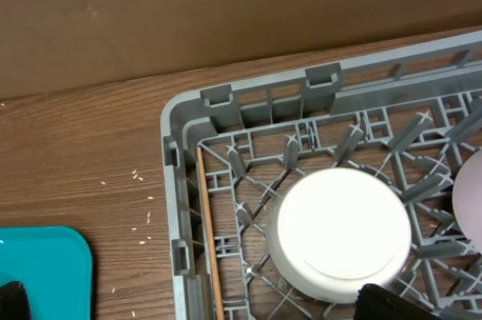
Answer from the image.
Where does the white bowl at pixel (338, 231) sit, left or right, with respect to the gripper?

right

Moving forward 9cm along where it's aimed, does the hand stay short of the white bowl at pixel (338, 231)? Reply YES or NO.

YES

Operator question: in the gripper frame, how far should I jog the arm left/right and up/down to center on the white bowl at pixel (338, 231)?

11.3cm right; 7.7cm down

